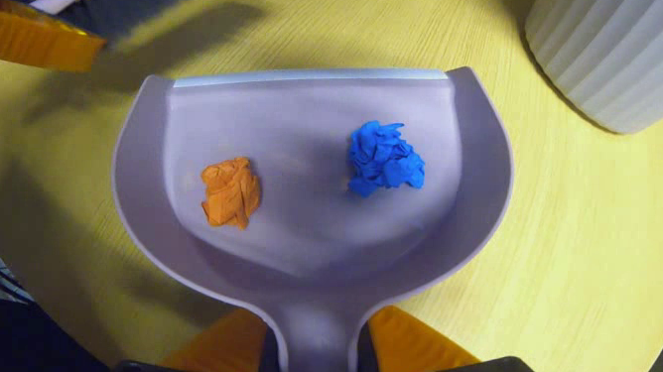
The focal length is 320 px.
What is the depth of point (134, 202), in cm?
14.0
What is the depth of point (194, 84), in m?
0.180
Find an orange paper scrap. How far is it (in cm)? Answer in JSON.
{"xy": [231, 183], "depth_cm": 16.7}
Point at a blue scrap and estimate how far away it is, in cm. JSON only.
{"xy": [386, 163], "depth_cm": 16.4}
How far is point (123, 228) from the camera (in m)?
0.181
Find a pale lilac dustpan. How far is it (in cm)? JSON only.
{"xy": [337, 252], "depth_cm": 15.8}
